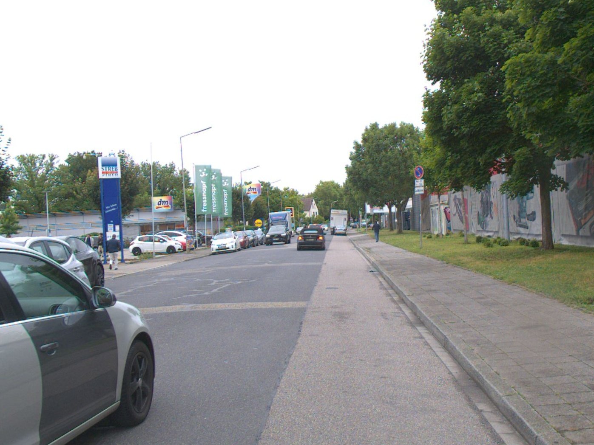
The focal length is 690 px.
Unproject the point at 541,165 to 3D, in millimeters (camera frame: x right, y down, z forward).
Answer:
(7231, -1603, 19905)

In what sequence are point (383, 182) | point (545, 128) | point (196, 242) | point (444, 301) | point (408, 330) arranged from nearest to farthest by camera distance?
point (408, 330), point (444, 301), point (545, 128), point (196, 242), point (383, 182)

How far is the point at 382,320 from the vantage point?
36.1 ft

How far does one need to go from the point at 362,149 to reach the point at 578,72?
53120 mm

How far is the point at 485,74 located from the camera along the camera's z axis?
19.6m

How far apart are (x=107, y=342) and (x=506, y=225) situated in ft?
94.7

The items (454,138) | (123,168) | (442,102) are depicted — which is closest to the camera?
(442,102)

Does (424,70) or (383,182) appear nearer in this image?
(424,70)

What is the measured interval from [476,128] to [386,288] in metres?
5.92

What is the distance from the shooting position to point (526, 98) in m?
12.6

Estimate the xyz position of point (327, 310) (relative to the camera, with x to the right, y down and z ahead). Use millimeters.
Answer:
(544, 1479, 12073)

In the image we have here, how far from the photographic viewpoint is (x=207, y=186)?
58.6 m

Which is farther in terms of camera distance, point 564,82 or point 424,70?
point 424,70

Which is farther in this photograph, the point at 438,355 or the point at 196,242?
the point at 196,242

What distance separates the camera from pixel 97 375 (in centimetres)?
449

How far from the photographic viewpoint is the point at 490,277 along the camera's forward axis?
50.6ft

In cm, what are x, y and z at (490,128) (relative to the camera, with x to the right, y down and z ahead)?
(557, -260, 1952)

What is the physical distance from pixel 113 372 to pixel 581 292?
26.3ft

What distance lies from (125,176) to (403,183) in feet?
124

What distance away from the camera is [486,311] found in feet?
33.5

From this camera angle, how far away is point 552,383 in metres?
5.85

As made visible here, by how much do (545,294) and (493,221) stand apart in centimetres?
2767

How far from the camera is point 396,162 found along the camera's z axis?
6253 cm
